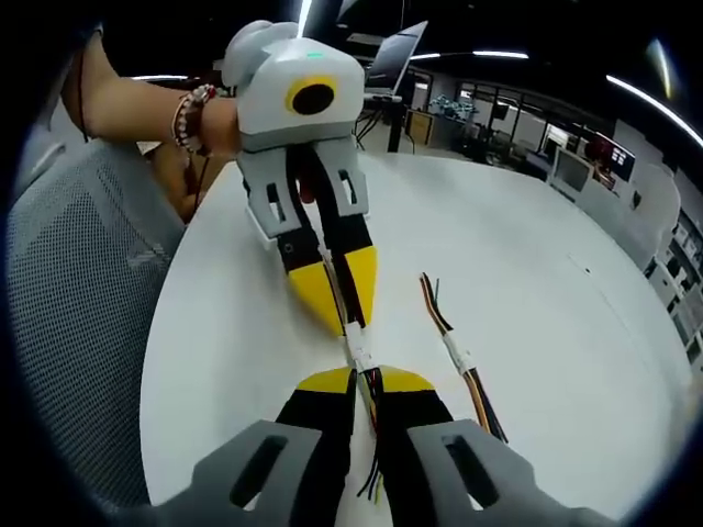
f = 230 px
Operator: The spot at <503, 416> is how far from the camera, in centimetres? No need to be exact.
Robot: 11 cm
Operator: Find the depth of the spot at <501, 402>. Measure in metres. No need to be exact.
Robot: 0.12 m
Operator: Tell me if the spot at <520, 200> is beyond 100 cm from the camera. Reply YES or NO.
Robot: NO
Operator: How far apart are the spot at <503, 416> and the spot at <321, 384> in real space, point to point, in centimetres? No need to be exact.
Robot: 13 cm
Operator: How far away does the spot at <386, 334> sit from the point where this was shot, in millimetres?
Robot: 164 mm
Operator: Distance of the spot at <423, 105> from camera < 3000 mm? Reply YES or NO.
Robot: NO
